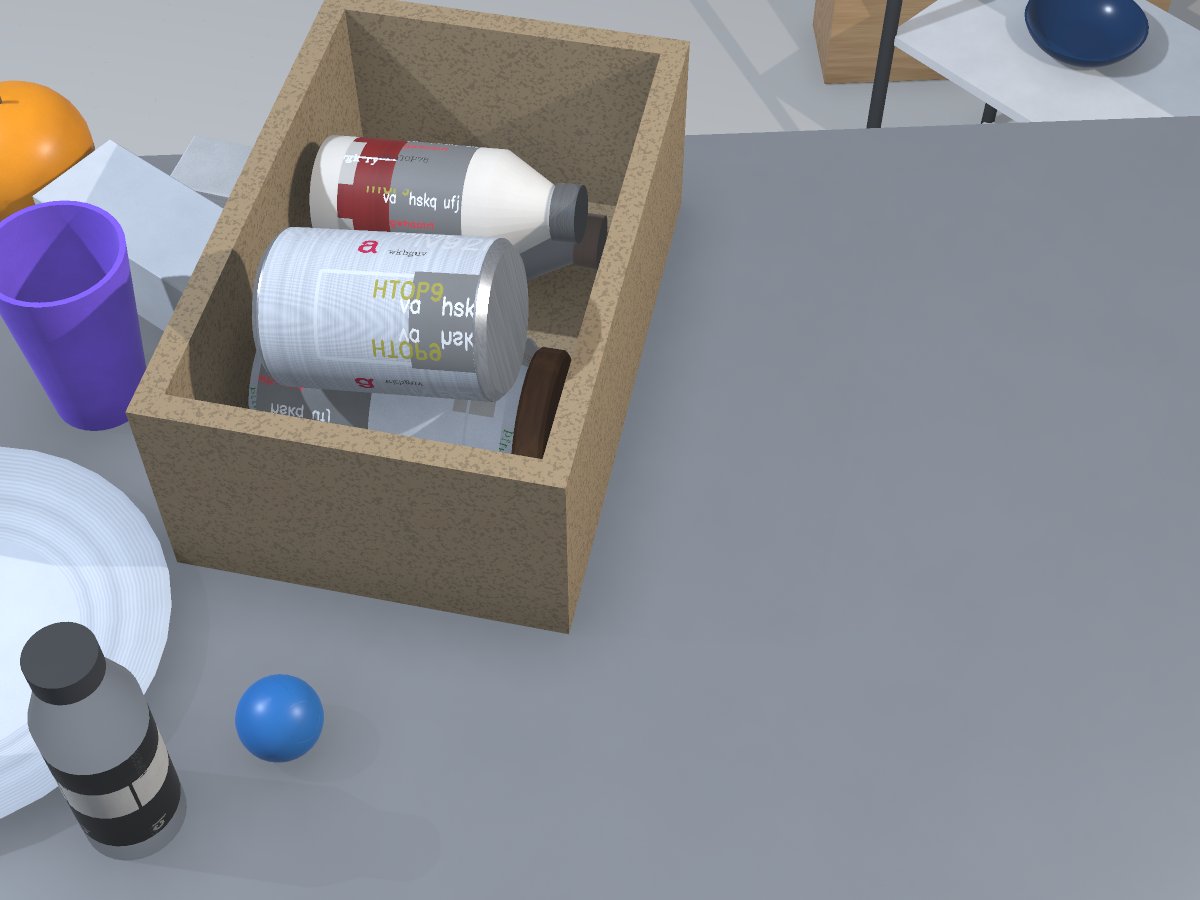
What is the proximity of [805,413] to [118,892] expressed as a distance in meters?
0.417

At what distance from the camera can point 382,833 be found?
78.0cm

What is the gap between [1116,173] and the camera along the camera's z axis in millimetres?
1036

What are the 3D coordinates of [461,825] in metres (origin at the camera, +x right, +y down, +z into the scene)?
(-0.062, 0.169, 0.783)

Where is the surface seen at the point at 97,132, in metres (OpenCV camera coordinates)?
(-0.688, -0.435, 2.388)

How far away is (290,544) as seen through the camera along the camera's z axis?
83.2 centimetres

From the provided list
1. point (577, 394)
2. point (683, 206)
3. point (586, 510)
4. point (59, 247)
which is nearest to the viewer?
point (577, 394)

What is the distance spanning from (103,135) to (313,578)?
5.568 feet

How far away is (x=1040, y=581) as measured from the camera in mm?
862

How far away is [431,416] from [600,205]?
0.236m

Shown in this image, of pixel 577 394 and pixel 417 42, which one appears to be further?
pixel 417 42

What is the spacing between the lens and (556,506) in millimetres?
760

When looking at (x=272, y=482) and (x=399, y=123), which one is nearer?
(x=272, y=482)

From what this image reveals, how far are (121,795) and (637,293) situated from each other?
0.350 metres

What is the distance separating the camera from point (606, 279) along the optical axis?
2.695 feet

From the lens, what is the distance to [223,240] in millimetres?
837

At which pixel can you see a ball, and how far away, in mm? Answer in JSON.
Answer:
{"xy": [279, 718], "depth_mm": 774}

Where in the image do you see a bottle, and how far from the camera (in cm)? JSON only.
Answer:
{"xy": [441, 192], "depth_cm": 87.9}

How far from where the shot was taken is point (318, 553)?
0.833m
